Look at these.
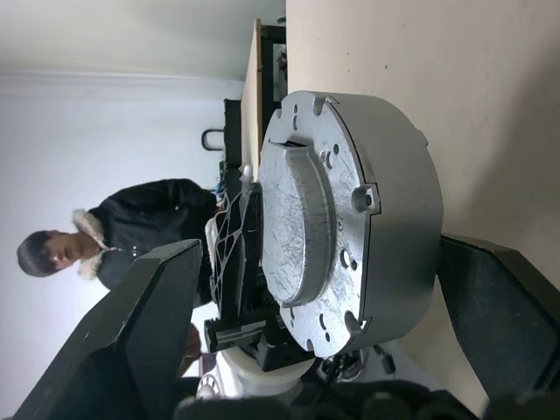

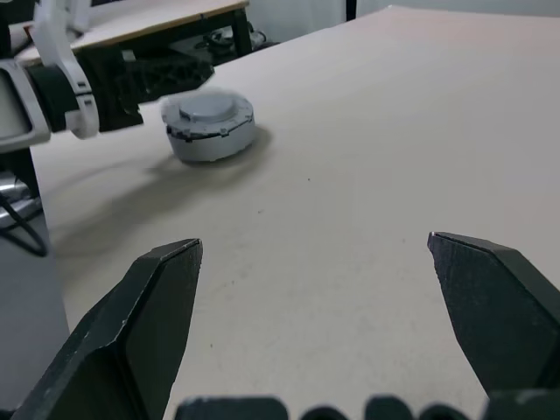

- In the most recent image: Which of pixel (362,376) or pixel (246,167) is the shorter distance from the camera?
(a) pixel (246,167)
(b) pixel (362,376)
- b
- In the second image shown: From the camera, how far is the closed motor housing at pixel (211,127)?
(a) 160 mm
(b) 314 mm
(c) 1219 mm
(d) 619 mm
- b
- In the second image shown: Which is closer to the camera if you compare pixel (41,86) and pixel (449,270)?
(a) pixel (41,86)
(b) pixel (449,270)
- b
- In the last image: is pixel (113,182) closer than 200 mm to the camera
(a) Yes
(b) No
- b
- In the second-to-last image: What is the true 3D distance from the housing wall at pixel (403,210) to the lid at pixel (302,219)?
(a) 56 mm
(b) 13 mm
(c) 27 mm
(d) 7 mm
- c
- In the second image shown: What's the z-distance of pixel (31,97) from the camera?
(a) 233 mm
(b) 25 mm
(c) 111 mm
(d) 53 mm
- a
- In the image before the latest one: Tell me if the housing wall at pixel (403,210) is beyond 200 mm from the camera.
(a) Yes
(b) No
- b
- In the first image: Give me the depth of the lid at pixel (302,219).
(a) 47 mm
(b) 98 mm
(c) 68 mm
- b
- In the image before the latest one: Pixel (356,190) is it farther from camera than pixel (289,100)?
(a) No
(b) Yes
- a
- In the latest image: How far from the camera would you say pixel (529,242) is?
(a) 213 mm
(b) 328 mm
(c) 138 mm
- a
